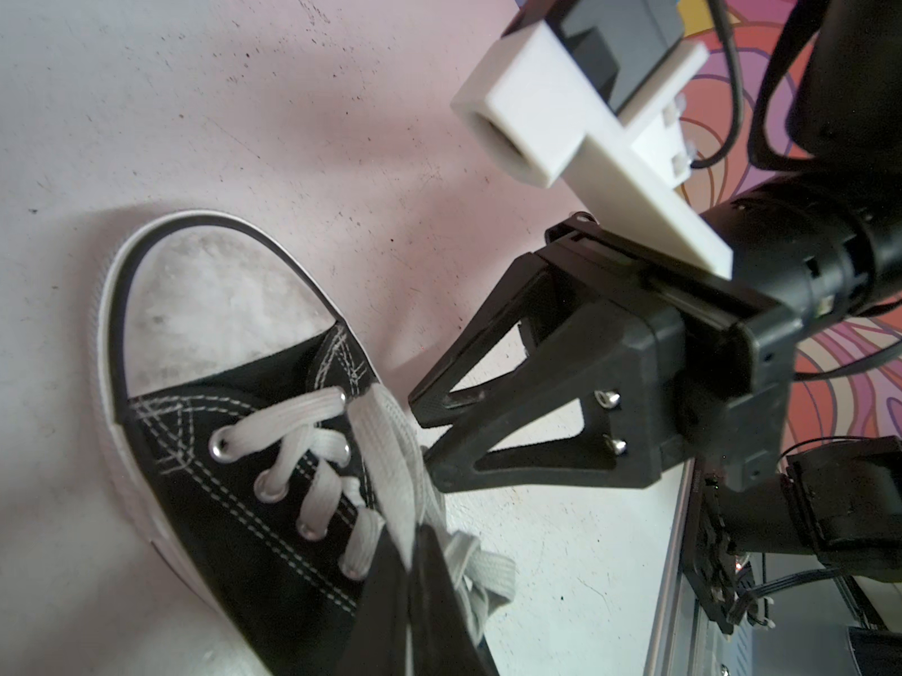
[request] For alignment with the sneaker at (249, 402), what lateral step should the arm take?
1) left by 5 centimeters 2) right by 5 centimeters
[reply] 1) left by 5 centimeters
[request] Give the depth of the sneaker at (249, 402) relative to the camera.
1) 11 centimeters 2) 16 centimeters
[reply] 1) 11 centimeters
[request] Tool frame: the sneaker at (249, 402)'s up/down offset from the tool axis?
1) down by 2 centimeters 2) up by 2 centimeters
[reply] 2) up by 2 centimeters
